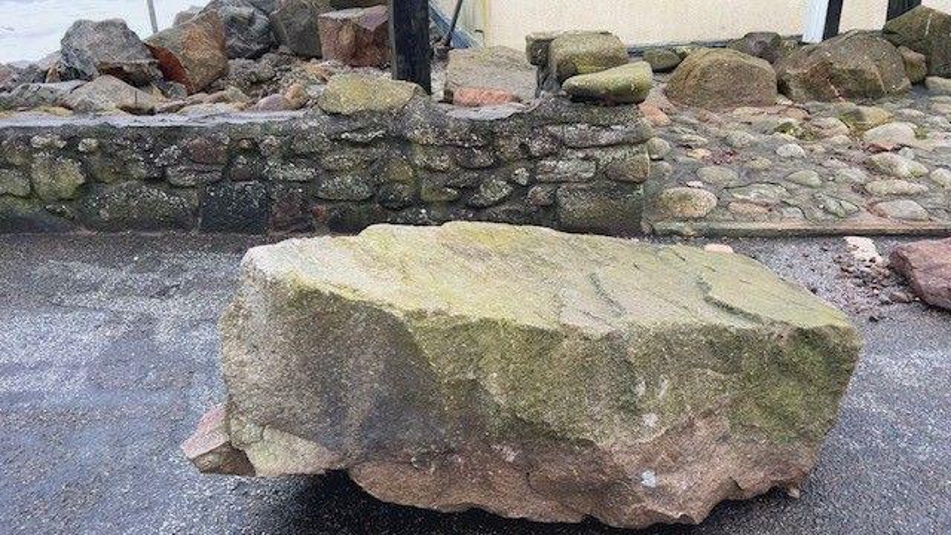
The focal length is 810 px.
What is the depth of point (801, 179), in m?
4.695
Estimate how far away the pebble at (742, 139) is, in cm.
536.5
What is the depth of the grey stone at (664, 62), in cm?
741.8
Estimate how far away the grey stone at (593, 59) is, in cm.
398.2
